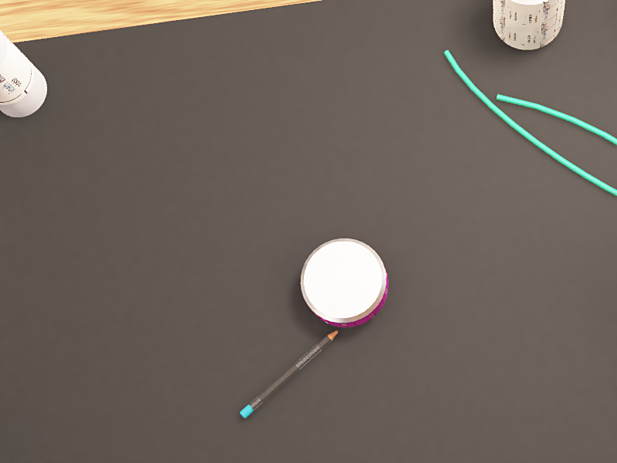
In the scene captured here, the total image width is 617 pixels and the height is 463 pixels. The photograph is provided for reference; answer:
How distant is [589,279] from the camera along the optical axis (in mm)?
1215

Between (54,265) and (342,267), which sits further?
(54,265)

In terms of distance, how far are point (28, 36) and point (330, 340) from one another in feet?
4.530

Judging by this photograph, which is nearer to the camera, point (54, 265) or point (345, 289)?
point (345, 289)

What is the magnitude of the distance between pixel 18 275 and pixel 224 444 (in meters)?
0.287

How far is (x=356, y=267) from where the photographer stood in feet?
3.990

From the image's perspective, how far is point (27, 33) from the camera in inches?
94.38

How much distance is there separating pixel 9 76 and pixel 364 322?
0.439 meters

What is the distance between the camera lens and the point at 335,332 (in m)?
1.232

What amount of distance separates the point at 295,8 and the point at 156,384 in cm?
42.6

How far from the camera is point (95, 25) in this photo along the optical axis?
7.808 ft

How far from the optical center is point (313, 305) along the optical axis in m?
1.213

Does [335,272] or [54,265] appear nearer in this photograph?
[335,272]

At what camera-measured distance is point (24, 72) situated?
1288mm

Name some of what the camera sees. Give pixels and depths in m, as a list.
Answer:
- can (345, 282): 1.214 m

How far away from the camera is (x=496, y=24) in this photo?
1.267m

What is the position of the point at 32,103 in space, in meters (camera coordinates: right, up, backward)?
(-0.297, 0.137, -1.332)

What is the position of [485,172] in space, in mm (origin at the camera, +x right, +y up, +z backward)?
(180, 60, -1257)
